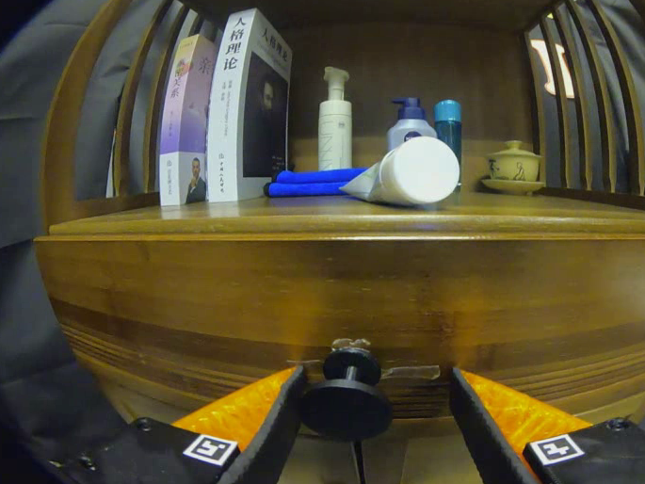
Going straight from the teal-capped bottle near (x=448, y=123) to the small lidded ceramic cup near (x=514, y=165) covers one hundred four millimetres.
The picture puts the teal-capped bottle near (x=448, y=123) at a depth of three hundred forty millimetres.
The picture puts the white pump bottle near (x=334, y=122) at a depth of three hundred sixty-two millimetres.
The camera is separated from the point at (x=452, y=65) by four hundred three millimetres.
The folded blue cloth near (x=312, y=178) has a depth from the camera of three hundred twenty-three millimetres.
